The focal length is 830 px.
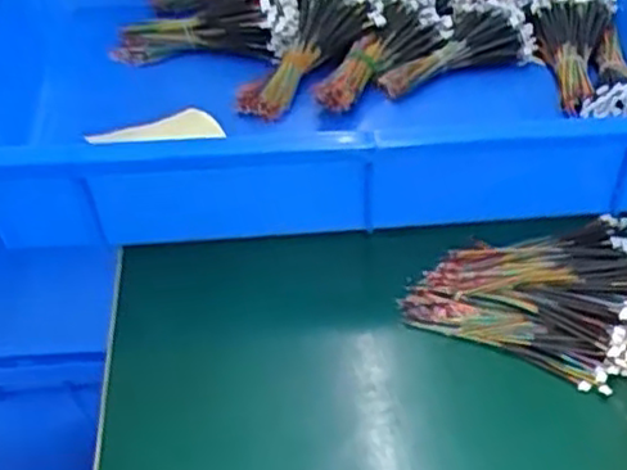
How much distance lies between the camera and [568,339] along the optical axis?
429 millimetres

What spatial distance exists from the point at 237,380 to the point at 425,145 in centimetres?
15.9

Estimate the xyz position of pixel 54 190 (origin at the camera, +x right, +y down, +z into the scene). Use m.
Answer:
(-0.128, -0.021, 0.442)

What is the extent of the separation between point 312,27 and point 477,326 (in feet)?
0.897

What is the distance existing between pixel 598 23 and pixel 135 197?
1.247ft

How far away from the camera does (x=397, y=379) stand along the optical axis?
1.381ft

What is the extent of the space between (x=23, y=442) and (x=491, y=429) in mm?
622

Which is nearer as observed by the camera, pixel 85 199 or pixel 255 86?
pixel 85 199

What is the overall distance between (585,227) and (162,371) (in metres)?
0.262

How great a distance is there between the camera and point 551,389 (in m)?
0.413

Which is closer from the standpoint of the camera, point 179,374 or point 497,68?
point 179,374

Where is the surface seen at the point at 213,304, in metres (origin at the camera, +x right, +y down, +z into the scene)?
(-0.055, 0.040, 0.475)

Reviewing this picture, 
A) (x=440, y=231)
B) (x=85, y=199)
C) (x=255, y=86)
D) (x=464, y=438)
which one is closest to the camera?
(x=464, y=438)

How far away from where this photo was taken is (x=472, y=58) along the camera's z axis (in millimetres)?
619

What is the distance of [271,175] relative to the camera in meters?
0.449

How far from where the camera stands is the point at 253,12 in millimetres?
616

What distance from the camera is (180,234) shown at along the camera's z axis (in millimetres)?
487

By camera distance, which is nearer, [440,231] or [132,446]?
[132,446]

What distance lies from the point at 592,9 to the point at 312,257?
314 millimetres

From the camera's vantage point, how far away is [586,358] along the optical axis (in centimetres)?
42.1

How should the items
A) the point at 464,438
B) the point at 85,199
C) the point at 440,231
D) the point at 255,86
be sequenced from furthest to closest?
the point at 255,86, the point at 440,231, the point at 85,199, the point at 464,438

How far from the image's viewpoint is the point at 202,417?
0.409 metres

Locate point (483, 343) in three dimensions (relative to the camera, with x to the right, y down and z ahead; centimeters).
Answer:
(9.1, 5.8, 43.5)
